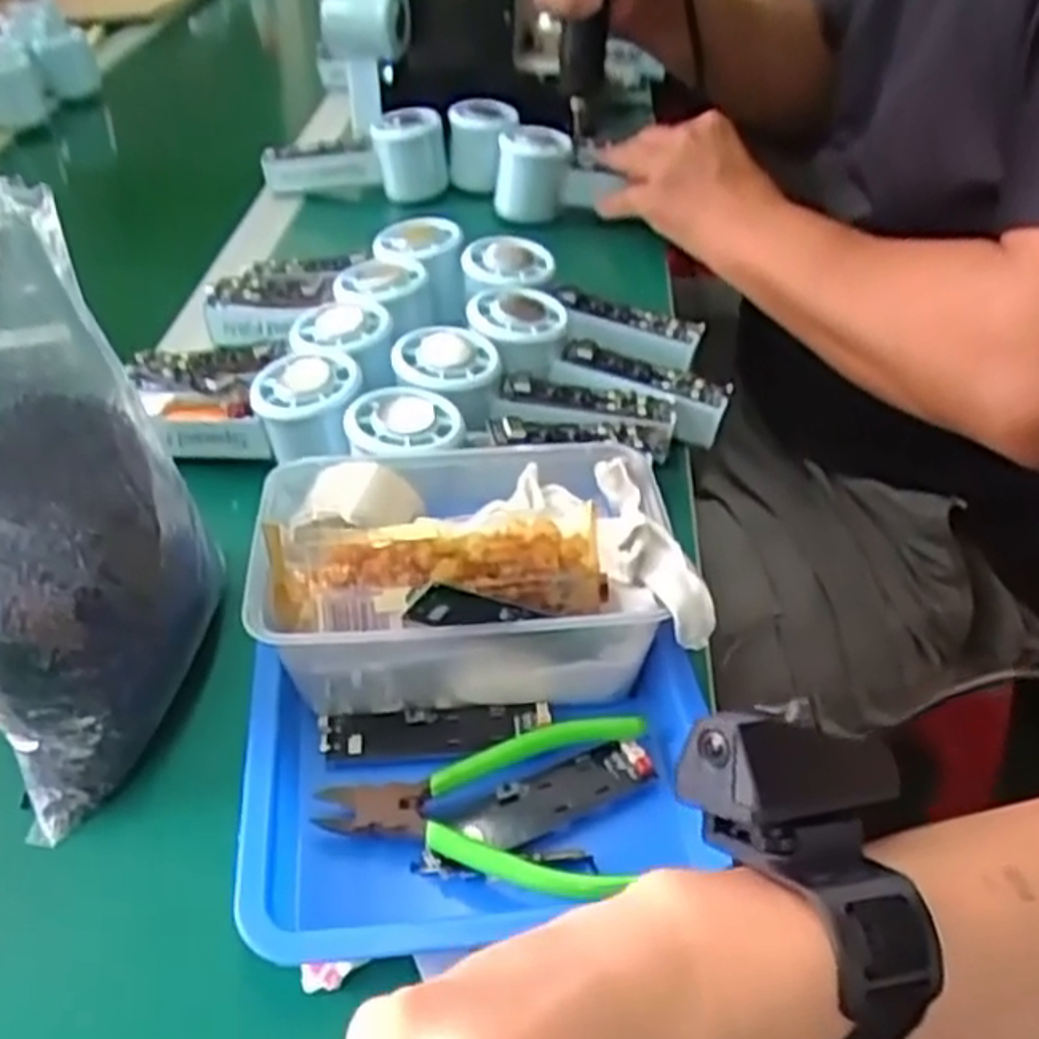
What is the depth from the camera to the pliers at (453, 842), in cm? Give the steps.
Edges: (319, 821), (646, 725)
Physical span parallel to the image plane ≈ 12.5 cm
Span in pixels = √((646 - 319)² + (821 - 725)²) = 341 px
Focal length ≈ 1010 px
Depth = focal length × physical span / span in pixels = 1010 × 12.5 / 341 = 37.0 cm
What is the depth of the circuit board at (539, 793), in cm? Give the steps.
Edges: (465, 834), (647, 751)
Physical span parallel to the image plane ≈ 7.5 cm
Span in pixels = √((647 - 465)² + (834 - 751)²) = 200 px
Depth = focal length × physical span / span in pixels = 1010 × 7.5 / 200 = 37.9 cm
